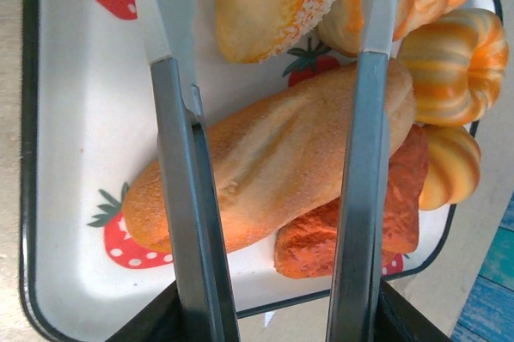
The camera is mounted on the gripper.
Q1. To hide the part of the strawberry tray at (88,131), which half of the photo should you cover, the left or right?
A: right
B: left
A1. B

Q2. The pale golden roll at (455,55) would linger in the frame longest under a pan in which direction, left or right?
A: left
B: right
A2. B

Q3. If a spotlight crossed the photo starting at the left edge, would it light the strawberry tray at (88,131) after or before lighting the centre?
A: after
B: before
A3. B

Q4. Would a person facing the camera need to reach to their left to get the pale golden roll at (455,55)?
A: no
B: yes
A4. B

